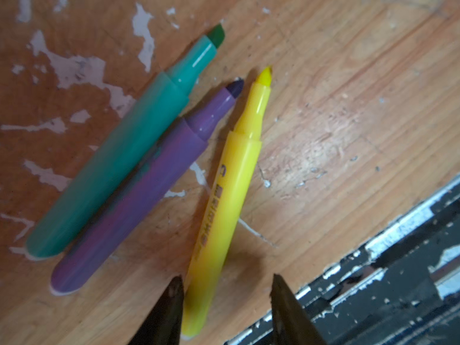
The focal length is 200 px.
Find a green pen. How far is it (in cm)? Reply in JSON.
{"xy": [163, 100], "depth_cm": 7.7}
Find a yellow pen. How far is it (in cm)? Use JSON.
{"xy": [239, 159], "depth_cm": 8.0}
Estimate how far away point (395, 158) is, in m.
0.10
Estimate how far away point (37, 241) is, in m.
0.09
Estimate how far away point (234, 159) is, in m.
0.08
